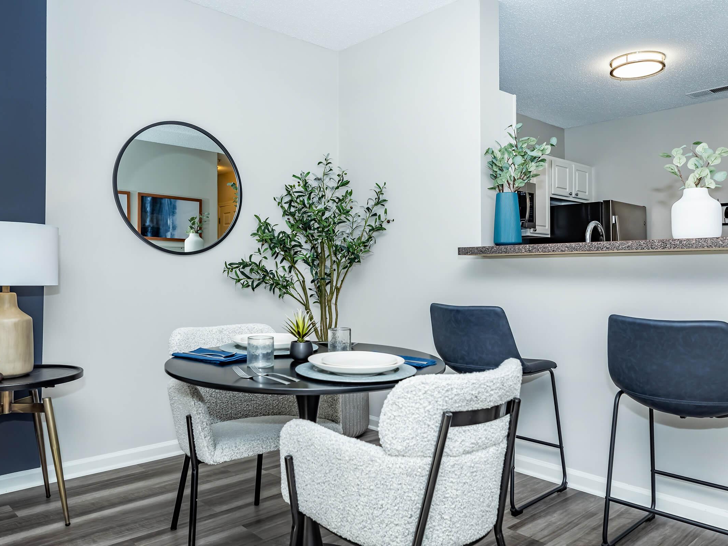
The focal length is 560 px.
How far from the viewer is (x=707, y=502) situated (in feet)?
7.66

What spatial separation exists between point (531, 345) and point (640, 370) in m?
0.93

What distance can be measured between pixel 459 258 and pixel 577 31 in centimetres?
179

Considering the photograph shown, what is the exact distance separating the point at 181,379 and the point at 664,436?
2066mm

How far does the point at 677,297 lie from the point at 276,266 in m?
2.33

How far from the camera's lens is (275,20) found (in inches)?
140

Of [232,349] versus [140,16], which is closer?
[232,349]

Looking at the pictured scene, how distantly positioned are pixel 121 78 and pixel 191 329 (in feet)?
5.21

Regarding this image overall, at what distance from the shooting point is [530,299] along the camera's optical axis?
2.91 metres

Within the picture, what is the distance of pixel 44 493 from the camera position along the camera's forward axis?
103 inches

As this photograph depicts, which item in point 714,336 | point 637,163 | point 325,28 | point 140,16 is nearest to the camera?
point 714,336

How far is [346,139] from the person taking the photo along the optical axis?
4027mm

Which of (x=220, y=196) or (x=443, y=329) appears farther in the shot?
(x=220, y=196)

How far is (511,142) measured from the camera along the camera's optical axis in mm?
3328

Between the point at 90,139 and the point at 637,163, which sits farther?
the point at 637,163

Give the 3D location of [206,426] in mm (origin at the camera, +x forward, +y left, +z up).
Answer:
(1915, 542, -526)

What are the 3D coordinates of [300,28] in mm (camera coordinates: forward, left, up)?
(3681, 419, 1613)

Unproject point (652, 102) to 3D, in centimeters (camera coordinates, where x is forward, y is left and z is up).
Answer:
(529, -273, 161)

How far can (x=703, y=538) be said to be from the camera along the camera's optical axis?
2.22m

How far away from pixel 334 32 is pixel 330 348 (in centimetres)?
253

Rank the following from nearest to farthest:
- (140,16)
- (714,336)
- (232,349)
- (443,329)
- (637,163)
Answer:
(714,336) < (232,349) < (443,329) < (140,16) < (637,163)

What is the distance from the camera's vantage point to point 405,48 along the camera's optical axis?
3.59m

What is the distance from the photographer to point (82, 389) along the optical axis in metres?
2.90
